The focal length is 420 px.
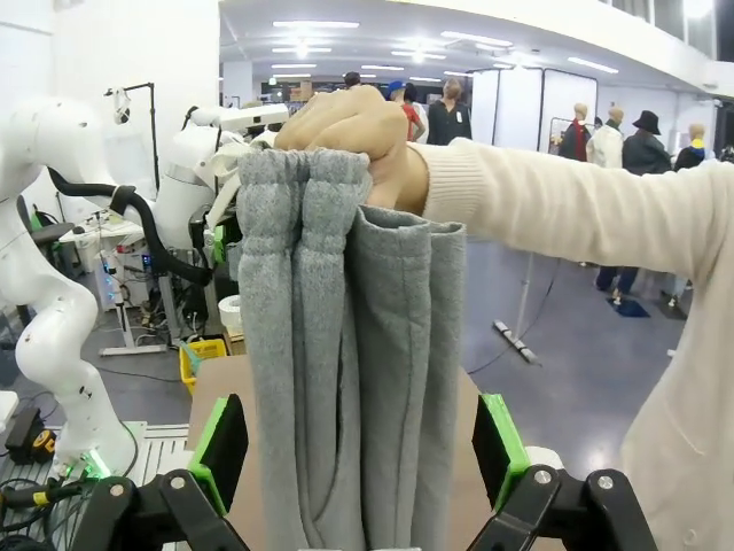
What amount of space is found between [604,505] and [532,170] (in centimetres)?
32.7

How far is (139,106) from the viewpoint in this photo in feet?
6.869

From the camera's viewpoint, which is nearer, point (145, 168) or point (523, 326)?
point (145, 168)

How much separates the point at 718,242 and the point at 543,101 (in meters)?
5.498

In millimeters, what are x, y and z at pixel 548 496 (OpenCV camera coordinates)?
(44, 50, 86)

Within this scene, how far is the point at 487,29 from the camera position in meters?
4.058

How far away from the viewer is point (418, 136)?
3995 mm

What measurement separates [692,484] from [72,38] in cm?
470.4

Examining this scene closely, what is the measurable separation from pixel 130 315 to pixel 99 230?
846mm

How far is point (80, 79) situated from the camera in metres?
2.880

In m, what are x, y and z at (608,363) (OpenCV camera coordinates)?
(1.515, 0.466, 2.277)

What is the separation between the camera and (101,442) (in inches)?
27.17

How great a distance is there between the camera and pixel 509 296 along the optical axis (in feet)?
10.264

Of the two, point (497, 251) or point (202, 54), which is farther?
point (497, 251)

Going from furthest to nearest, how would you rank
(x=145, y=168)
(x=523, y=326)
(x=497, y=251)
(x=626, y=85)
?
(x=626, y=85)
(x=497, y=251)
(x=523, y=326)
(x=145, y=168)

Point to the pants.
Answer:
(357,380)

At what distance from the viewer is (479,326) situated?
2733 millimetres

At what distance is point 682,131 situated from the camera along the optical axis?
441.9cm
